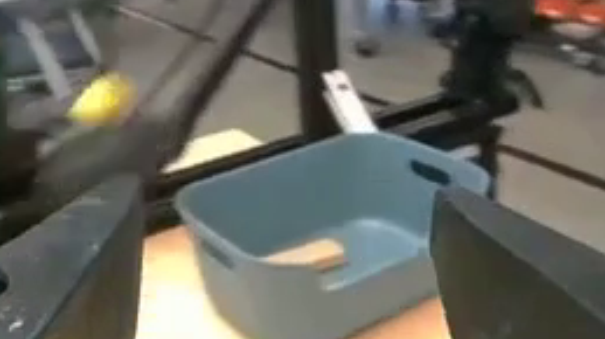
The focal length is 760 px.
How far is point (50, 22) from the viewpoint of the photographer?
7.972ft

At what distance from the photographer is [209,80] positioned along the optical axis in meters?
0.655

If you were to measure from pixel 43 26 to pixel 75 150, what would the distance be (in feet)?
7.665

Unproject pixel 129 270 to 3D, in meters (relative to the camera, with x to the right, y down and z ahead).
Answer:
(-0.021, 0.012, 0.092)

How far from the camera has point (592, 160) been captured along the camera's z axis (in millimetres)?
2610

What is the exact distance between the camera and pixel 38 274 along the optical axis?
74 millimetres

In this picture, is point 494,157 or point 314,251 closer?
point 314,251

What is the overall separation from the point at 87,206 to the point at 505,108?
830 mm

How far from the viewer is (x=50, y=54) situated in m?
2.386

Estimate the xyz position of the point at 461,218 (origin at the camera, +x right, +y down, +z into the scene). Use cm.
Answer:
(2.0, 0.6, 9.8)

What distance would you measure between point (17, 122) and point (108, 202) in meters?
0.212

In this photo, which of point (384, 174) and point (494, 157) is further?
point (494, 157)

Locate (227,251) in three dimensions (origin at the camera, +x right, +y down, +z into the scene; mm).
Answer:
(-49, 51, 491)

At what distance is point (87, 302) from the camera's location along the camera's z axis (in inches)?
2.92

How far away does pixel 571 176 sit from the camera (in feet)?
8.203

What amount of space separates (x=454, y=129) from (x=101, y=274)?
30.76 inches

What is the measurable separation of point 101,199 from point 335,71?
0.639m

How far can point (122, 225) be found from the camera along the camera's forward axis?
88mm

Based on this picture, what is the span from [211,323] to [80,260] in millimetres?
478

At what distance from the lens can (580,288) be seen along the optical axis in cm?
7.8
